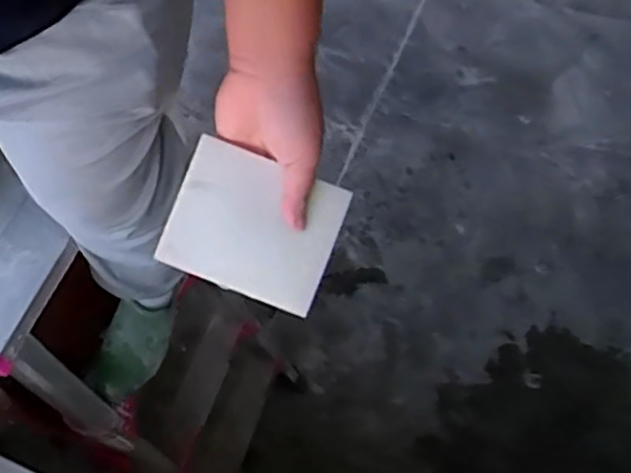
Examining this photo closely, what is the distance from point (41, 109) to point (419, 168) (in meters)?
1.589

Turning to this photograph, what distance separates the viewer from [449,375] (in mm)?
1785

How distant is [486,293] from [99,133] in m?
1.597

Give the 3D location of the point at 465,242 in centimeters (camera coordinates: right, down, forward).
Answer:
(45.9, 2.0, 200.6)

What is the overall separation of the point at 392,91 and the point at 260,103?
1856 mm

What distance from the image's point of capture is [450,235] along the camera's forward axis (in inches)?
79.49

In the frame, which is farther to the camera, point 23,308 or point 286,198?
point 23,308

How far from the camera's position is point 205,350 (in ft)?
4.299

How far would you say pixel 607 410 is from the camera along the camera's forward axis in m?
1.849

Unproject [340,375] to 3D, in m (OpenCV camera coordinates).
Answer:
(0.070, 0.391, 1.829)

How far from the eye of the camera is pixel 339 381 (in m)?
1.832

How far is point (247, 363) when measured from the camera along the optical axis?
151.6 cm

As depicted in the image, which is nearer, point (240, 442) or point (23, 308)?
point (23, 308)

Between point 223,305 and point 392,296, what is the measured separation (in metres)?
0.740

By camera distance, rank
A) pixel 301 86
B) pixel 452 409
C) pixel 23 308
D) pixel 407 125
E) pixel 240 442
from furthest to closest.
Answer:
1. pixel 407 125
2. pixel 452 409
3. pixel 240 442
4. pixel 23 308
5. pixel 301 86

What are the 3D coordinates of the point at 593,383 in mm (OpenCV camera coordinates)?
(791, 419, 1878)

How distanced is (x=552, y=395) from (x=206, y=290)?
3.539 feet

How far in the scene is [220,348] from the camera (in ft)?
4.274

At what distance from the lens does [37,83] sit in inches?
19.72

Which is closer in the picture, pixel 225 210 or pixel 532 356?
pixel 225 210

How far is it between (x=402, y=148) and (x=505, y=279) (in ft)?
1.662

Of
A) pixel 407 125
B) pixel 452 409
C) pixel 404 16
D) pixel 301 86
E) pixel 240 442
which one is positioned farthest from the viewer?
pixel 404 16

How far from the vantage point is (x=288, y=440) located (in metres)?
1.703
